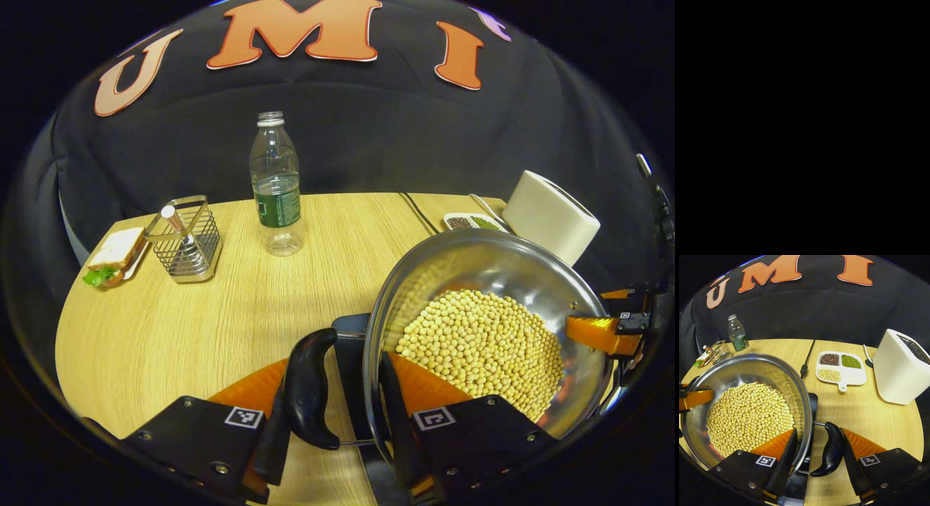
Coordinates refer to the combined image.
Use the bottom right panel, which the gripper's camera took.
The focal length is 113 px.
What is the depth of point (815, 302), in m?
0.375
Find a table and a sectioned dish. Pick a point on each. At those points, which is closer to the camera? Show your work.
Table: pixel (872, 422), depth ≈ 23.4 cm
Sectioned dish: pixel (841, 368), depth ≈ 34.2 cm
Compare the depths: 23.4 < 34.2
Closer to the camera: table
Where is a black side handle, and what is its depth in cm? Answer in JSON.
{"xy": [830, 450], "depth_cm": 9.7}
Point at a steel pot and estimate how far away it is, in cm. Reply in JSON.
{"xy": [747, 370], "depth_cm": 19.8}
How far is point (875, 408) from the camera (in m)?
0.261
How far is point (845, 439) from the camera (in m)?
0.111
